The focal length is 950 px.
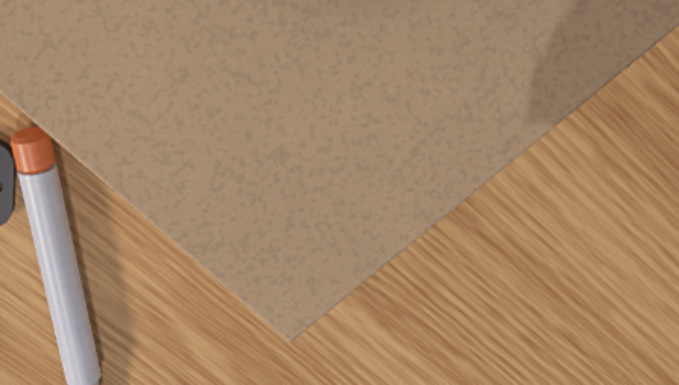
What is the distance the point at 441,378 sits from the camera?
247mm

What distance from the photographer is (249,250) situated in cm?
20.3

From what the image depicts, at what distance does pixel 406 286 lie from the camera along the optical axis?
23.5 centimetres

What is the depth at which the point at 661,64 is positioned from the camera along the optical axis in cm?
21.5

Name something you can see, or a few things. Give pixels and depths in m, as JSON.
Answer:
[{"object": "pen", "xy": [58, 267], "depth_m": 0.216}]

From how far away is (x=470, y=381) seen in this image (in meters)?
0.248

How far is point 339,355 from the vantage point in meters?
0.242
